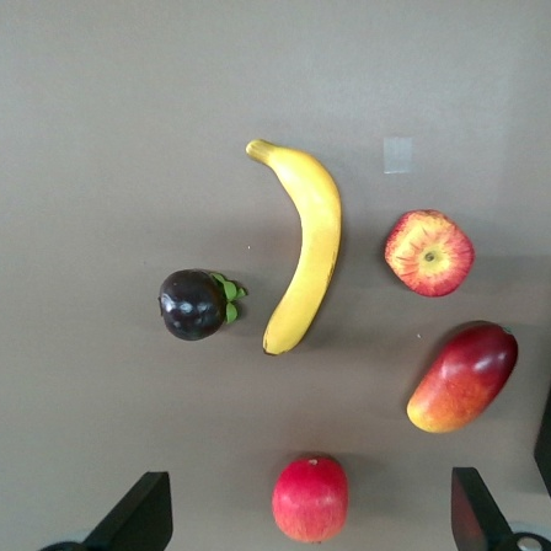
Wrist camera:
[request] Would you say the apple seen at <429, 252> is wider than 4 centimetres?
[reply] Yes
[request] In three-dimensional space, how far apart are the apple seen at <429, 252> and the banana seen at <300, 172>? A rough figure will do. Don't use digits.
[reply] Twelve centimetres
[request] i need the depth for the apple seen at <429, 252>
A rough figure will do. Don't use digits.
[reply] Thirty-eight centimetres
